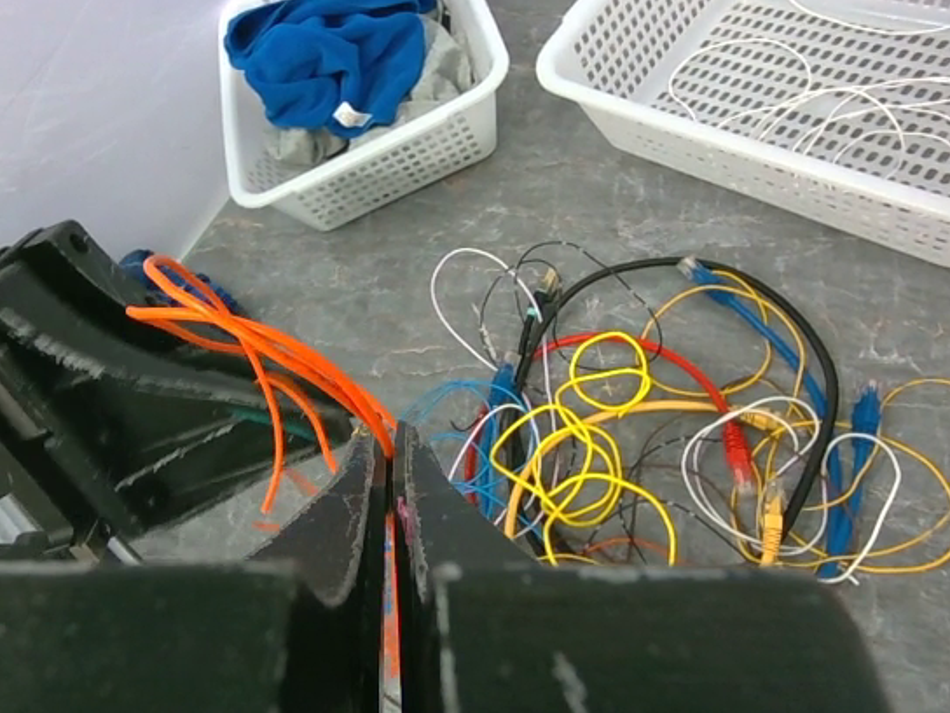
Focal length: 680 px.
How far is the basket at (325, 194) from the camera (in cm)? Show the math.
Actual size ≈ 26.5 cm
Edges: (224, 131), (487, 8)
Size in the image = √((487 − 224)² + (131 − 8)²) = 290 px
Depth = focal length × actual size ÷ size in the image = 680 × 26.5 ÷ 290 = 62.1 cm
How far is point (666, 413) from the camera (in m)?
0.465
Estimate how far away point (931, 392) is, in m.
0.409
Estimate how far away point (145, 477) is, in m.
0.230
